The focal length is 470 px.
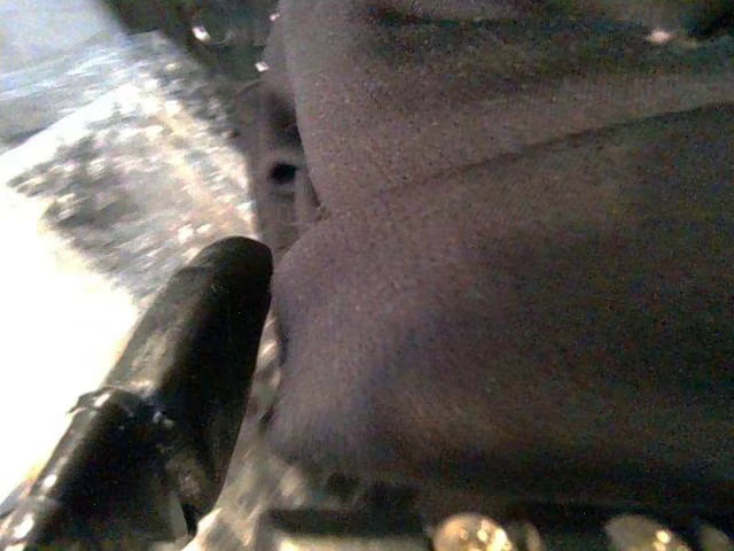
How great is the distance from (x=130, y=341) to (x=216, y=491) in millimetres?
26

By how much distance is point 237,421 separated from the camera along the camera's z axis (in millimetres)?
74

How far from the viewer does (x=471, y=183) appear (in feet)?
0.198

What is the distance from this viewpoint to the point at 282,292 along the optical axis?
73 millimetres

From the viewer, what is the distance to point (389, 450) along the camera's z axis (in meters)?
0.060

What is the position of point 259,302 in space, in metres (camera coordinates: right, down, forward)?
(-0.019, 0.006, 0.082)

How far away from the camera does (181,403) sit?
0.059m

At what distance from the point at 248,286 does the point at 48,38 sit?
0.174 meters

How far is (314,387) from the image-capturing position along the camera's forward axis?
2.51 inches

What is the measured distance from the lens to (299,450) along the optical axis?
64 millimetres

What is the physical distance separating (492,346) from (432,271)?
1.2 cm

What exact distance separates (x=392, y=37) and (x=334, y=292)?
0.040 meters

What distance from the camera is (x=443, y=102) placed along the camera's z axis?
0.217ft

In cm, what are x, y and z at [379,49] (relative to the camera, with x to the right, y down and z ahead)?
(0.2, -3.3, 7.0)
